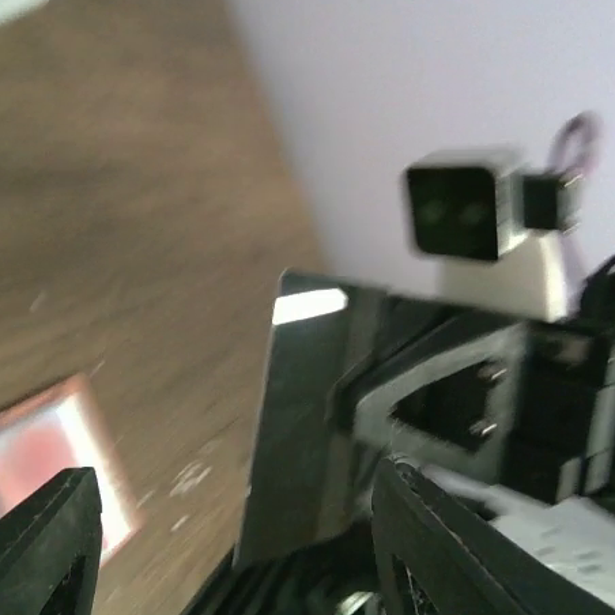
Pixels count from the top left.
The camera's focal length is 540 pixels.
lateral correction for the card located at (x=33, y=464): left
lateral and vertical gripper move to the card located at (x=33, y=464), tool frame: left: 10.9 cm, then down: 12.8 cm
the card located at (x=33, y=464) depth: 28.6 cm
